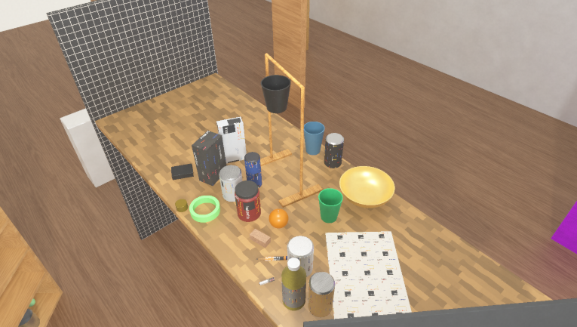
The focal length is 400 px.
**How far does the camera sit from the jar at (247, 201)? Use a full sentence.**
The distance from the camera to the jar at (247, 201) is 4.1 ft.

**Could you check if the cylinder at (181, 205) is closer to the camera than 2 ft? (yes/no)**
no

**Quick check: how far is the cylinder at (181, 205) from the jar at (247, 201)? Use a full sentence.**
The estimated distance from the jar at (247, 201) to the cylinder at (181, 205) is 0.8 ft.

**How far off is the cup at (329, 198) from whoever took this picture? Use a full sentence.**
Looking through the camera, the cup at (329, 198) is about 4.3 ft away.

**From this vantage point, how far off is the can at (320, 294)? Use a full sentence.**
The can at (320, 294) is at a depth of 3.3 ft.

**Compute the depth of point (378, 276) in camera coordinates. Use a full sentence.**
Point (378, 276) lies at roughly 3.8 ft from the camera.

